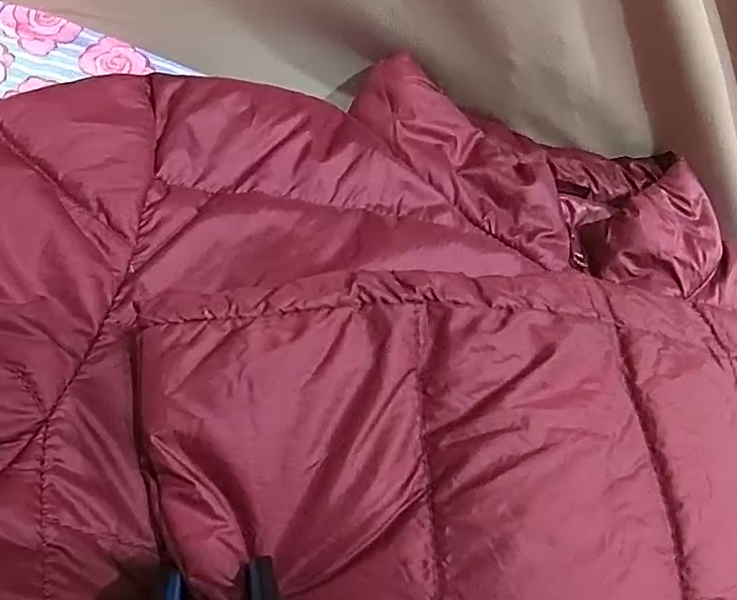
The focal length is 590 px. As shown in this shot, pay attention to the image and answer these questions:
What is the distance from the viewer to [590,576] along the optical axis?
127 millimetres

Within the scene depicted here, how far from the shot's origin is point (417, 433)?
0.136 meters

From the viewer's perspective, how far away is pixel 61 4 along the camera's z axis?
0.196m

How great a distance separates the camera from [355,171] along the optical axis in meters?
0.186

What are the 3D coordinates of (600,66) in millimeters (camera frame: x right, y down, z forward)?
(124, -122, 270)

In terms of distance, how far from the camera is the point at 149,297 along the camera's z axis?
13.3 centimetres

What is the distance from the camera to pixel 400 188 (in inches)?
7.50

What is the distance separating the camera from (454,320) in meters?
0.161

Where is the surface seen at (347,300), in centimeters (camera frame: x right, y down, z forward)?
(-0.5, 0.0, 15.1)

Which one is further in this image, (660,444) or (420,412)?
(660,444)

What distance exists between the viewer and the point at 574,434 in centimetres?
15.1

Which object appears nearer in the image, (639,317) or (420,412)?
(420,412)

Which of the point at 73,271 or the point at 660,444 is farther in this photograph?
the point at 660,444

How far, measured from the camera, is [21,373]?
11.1 centimetres

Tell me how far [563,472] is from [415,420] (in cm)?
4.2

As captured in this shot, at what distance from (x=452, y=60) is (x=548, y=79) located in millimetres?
50

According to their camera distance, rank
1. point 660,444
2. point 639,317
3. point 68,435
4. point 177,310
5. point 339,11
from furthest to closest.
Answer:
point 339,11 → point 639,317 → point 660,444 → point 177,310 → point 68,435

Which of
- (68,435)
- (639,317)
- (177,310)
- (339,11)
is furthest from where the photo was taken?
(339,11)

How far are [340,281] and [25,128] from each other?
96 millimetres

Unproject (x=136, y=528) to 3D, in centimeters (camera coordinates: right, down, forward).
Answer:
(-4.6, 4.5, 10.4)

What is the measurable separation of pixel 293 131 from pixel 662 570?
0.167 metres

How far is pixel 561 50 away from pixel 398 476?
0.768 ft
